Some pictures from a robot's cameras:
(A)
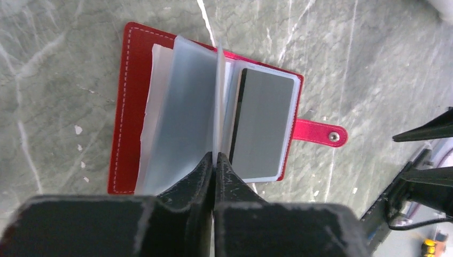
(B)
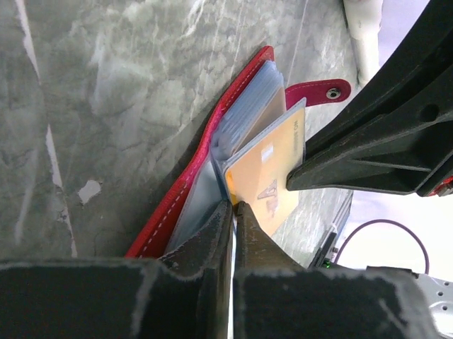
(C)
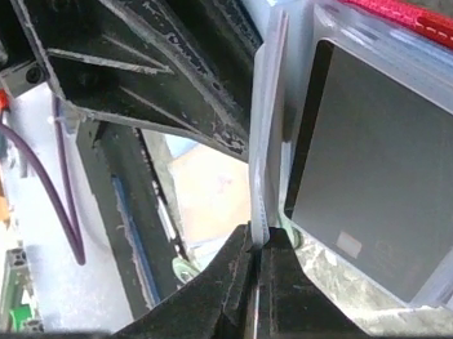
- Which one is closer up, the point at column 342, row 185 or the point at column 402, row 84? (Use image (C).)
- the point at column 402, row 84
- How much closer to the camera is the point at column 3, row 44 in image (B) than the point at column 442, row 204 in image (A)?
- 353 mm
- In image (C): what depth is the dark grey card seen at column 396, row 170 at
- 129 mm
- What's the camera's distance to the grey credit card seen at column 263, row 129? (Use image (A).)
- 187 mm
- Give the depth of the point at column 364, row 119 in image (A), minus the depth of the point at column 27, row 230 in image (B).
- 235 mm
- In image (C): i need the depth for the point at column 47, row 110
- 670 mm
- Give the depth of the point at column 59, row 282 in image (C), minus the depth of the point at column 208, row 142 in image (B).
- 574 mm
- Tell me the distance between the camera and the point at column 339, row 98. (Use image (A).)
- 270 mm
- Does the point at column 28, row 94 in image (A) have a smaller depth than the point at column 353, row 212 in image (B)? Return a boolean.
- true
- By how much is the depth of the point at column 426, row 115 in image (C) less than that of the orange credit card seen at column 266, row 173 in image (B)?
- 35 mm
